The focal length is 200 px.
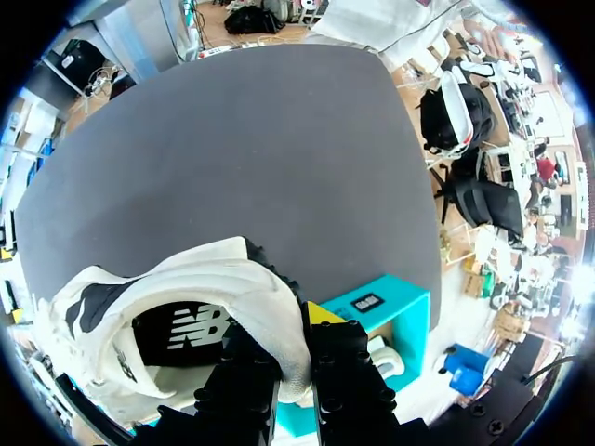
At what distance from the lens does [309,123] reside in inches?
14.76

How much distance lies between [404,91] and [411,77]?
285mm

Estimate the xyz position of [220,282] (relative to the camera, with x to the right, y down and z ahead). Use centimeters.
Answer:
(-3.7, 2.7, 8.9)

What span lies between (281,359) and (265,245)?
0.303 m

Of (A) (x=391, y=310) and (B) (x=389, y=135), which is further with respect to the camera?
(B) (x=389, y=135)

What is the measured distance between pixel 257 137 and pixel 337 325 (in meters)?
0.362

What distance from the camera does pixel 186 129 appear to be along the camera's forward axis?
31.8 centimetres

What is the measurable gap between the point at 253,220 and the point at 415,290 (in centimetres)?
34.7

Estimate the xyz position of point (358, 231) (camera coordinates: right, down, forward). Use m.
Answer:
(0.136, 0.009, 0.412)

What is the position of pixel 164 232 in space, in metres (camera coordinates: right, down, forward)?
(-0.256, 0.010, 0.322)

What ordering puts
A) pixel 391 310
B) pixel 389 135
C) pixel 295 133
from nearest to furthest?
pixel 391 310, pixel 295 133, pixel 389 135

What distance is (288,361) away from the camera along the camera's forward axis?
7.1cm

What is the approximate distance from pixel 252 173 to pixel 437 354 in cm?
293.1

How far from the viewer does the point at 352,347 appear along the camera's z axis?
0.241 feet

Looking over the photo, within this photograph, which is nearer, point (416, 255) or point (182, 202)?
point (182, 202)

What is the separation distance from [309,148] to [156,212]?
33.4cm

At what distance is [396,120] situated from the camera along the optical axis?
0.428 m

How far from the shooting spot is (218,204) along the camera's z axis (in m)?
0.345

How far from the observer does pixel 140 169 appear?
0.983ft

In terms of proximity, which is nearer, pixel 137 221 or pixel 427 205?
pixel 137 221

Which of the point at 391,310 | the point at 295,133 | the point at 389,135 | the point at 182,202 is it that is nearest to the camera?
the point at 391,310

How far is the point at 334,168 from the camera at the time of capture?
392mm

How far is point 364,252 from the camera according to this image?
419 mm
